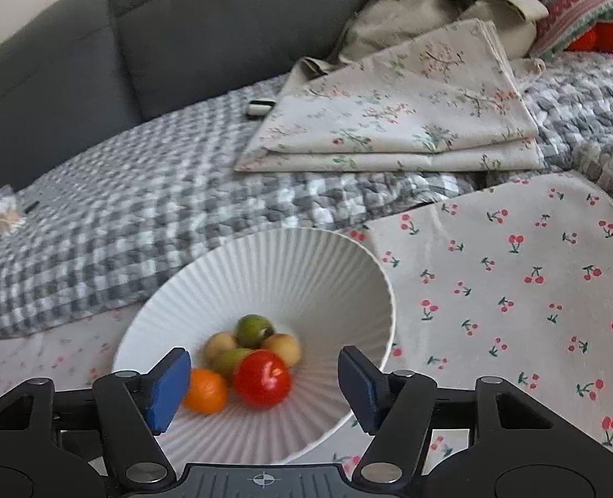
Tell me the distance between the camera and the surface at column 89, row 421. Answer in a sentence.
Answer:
The depth is 0.075 m.
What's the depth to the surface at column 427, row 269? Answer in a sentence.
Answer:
It's about 0.308 m away.
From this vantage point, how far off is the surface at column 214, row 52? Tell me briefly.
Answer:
Maybe 0.732 m.
